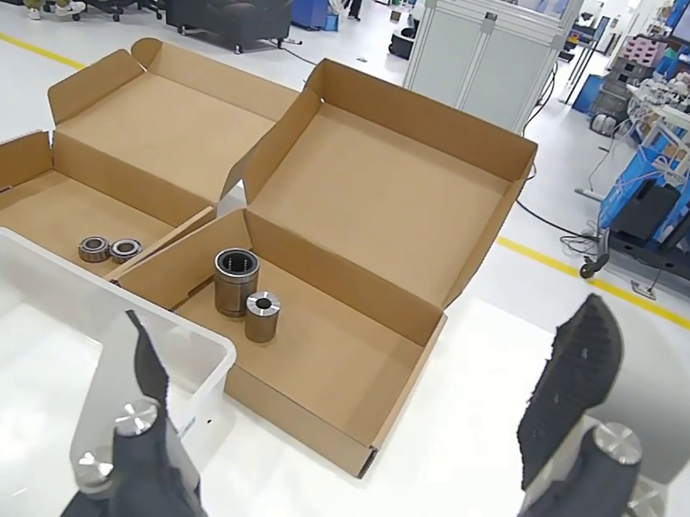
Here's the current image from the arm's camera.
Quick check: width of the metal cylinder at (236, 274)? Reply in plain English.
The metal cylinder at (236, 274) has a width of 4.8 cm.
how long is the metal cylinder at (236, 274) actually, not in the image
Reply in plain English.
Along its longest axis, the metal cylinder at (236, 274) measures 8.1 cm.
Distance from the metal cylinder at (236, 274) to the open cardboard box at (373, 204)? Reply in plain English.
Taking depth into account, the open cardboard box at (373, 204) and the metal cylinder at (236, 274) are 20.1 cm apart.
